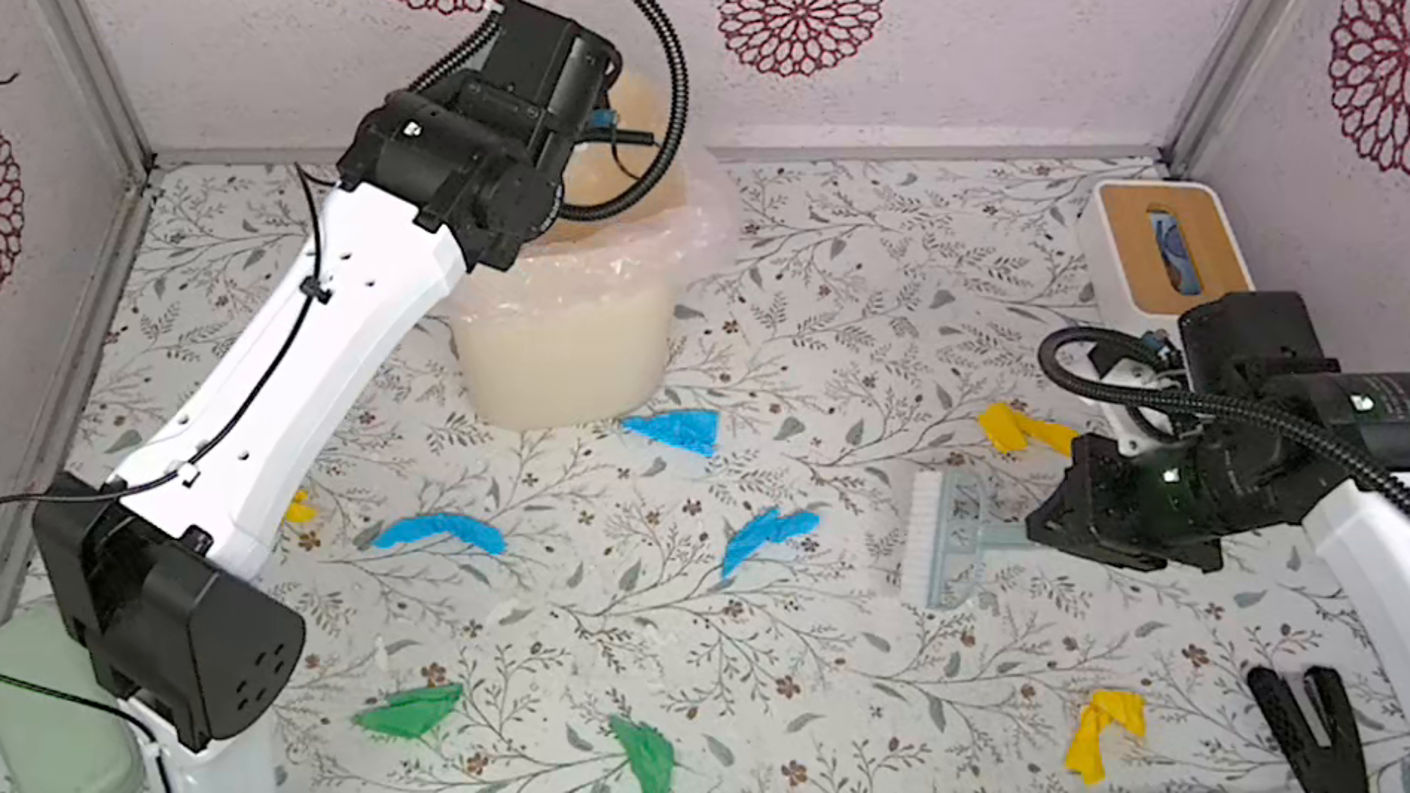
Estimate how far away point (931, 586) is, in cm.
83.4
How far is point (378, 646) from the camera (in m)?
0.890
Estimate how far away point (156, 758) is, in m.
0.551
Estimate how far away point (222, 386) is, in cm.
48.5
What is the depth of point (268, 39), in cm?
115.6
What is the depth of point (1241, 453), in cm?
55.5
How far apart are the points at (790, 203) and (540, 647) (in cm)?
55.0
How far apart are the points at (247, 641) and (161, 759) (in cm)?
12.3
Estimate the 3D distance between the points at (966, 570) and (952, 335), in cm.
24.6
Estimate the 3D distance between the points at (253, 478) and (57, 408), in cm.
73.2
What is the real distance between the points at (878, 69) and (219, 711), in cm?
94.5
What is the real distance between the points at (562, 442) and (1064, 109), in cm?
69.5
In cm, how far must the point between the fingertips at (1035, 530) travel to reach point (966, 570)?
19.5
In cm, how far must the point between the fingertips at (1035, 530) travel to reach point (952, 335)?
35.3
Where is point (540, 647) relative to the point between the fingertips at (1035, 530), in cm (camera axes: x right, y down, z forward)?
-34.8, 12.7, 13.3
